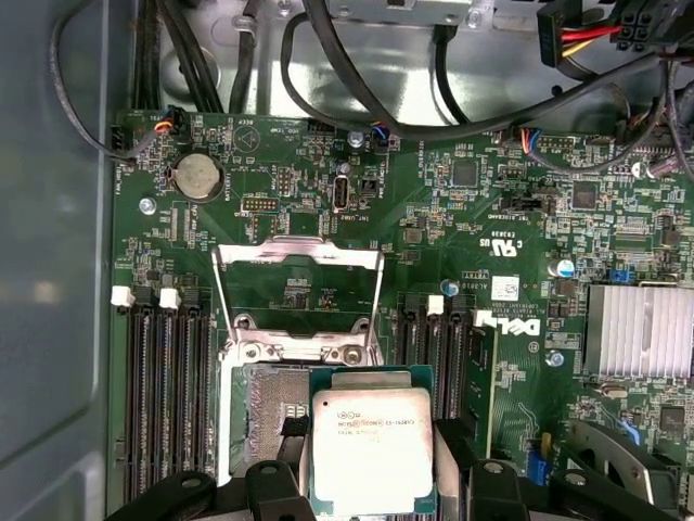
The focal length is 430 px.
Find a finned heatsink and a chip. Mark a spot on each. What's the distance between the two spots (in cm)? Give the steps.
Finned heatsink: at (640, 326), depth ≈ 19.4 cm
Chip: at (583, 200), depth ≈ 20.2 cm
Offset in the image plane ≈ 6.3 cm
Depth offset = 20.2 - 19.4 = 0.8 cm
Distance = √(offset in the image plane² + depth offset²) = √(6.3² + 0.8²) = 6.4 cm
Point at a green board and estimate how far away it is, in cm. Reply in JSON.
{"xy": [425, 200], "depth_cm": 20.1}
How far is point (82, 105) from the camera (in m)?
0.172
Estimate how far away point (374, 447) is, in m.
0.142
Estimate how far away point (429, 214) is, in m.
0.201
